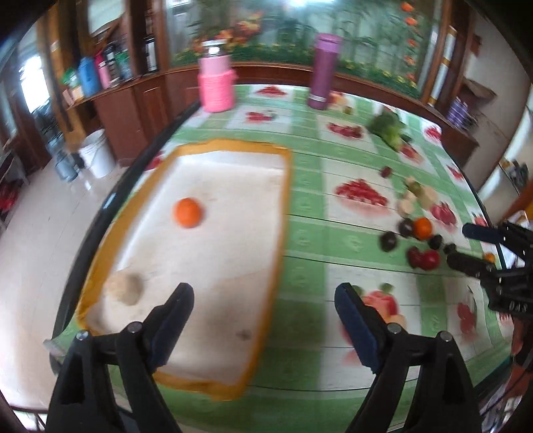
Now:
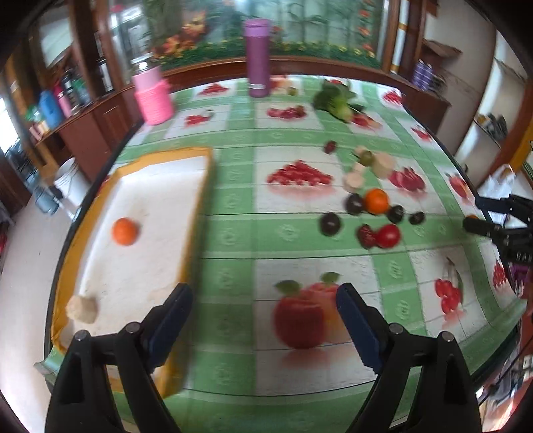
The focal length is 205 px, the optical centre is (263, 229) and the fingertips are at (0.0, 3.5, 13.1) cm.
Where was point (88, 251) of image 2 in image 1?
[135, 225]
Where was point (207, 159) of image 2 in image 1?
[285, 158]
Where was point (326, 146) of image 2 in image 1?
[383, 171]
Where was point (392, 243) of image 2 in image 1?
[432, 266]
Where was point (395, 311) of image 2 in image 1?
[429, 324]
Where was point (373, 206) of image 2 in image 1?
[420, 232]
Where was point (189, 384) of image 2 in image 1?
[257, 379]
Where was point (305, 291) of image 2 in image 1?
[367, 297]
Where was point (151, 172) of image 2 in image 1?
[217, 158]
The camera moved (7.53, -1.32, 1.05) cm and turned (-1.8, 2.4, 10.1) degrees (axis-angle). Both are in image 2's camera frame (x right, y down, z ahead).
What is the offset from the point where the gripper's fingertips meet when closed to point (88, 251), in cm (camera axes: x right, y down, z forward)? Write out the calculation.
Same point in image 1: (135, 225)
Lens distortion: too large to triangulate
Estimated depth ~ 21.0 cm
Right of the camera ~ -24.8 cm
Down from the camera ~ 3.1 cm
Offset = (right, down, depth) - fingertips = (-24.8, 3.1, 21.0) - (0.0, 3.5, 13.1) = (-24.8, -0.4, 7.9) cm
If I closed now, would that point be between the fingertips? no
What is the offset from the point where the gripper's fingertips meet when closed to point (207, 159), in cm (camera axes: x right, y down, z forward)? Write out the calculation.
Same point in image 1: (285, 158)
Lens distortion: too large to triangulate
Estimated depth ~ 26.3 cm
Right of the camera ~ -7.7 cm
Down from the camera ~ -9.7 cm
Offset = (right, down, depth) - fingertips = (-7.7, -9.7, 26.3) - (0.0, 3.5, 13.1) = (-7.7, -13.2, 13.2) cm
If I closed now, would that point be between the fingertips? no
